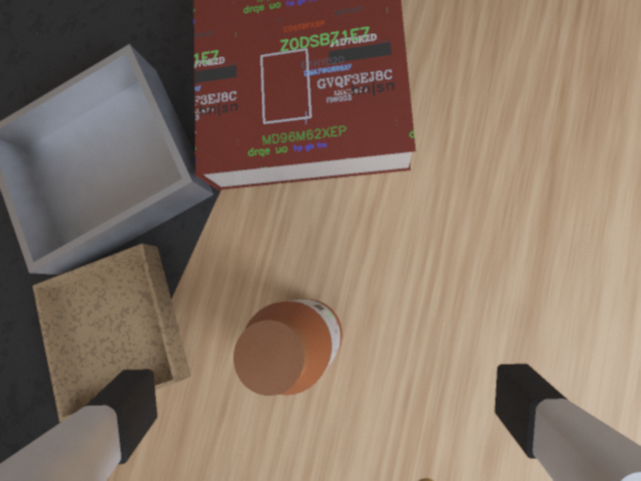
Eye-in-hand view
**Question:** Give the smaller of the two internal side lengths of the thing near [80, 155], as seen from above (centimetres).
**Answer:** 10.0 cm

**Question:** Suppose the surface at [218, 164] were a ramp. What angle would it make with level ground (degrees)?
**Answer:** 0°

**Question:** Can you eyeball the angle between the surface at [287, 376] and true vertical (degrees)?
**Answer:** 90°

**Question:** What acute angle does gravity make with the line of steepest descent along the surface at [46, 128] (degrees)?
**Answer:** 1°

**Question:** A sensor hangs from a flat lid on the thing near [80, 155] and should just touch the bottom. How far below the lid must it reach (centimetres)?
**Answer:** 2.7 cm

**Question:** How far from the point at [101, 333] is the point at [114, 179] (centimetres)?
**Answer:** 10.9 cm

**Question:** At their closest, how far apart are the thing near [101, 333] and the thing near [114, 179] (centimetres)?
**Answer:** 0.4 cm

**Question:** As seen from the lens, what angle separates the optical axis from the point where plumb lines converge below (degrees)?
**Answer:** 12°

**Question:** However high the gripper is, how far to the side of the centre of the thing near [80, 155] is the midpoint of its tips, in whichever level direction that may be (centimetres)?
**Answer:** 21.3 cm

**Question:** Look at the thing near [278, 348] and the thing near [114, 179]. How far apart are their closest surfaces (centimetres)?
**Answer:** 9.5 cm

